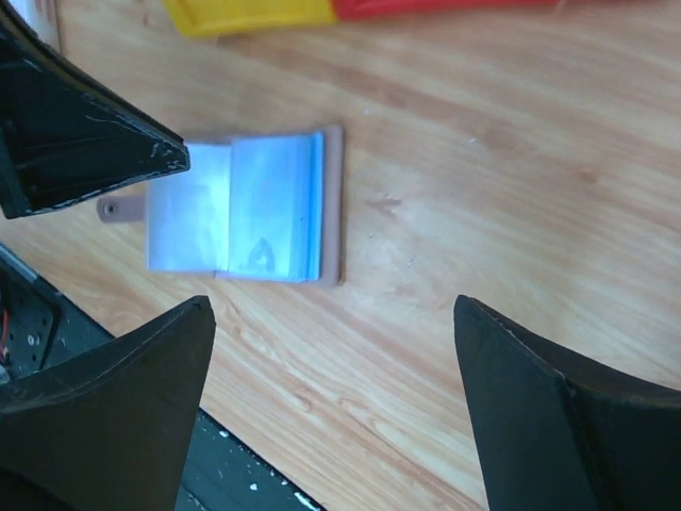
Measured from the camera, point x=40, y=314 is 42 cm away.
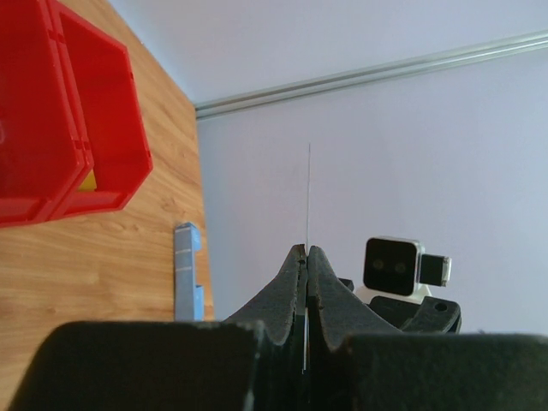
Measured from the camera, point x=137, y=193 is 55 cm away.
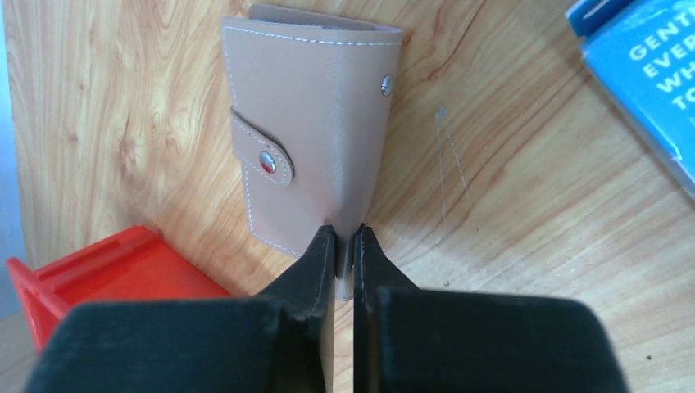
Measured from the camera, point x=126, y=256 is 24 cm away.
